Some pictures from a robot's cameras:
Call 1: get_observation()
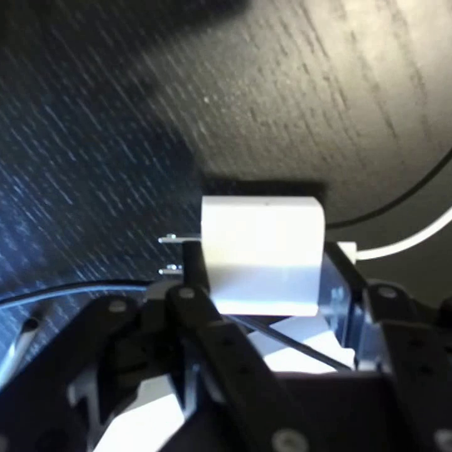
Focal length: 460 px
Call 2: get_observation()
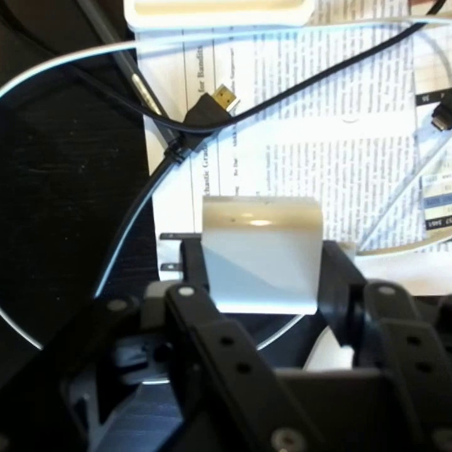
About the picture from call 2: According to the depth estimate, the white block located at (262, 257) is 16.0 cm from the camera.
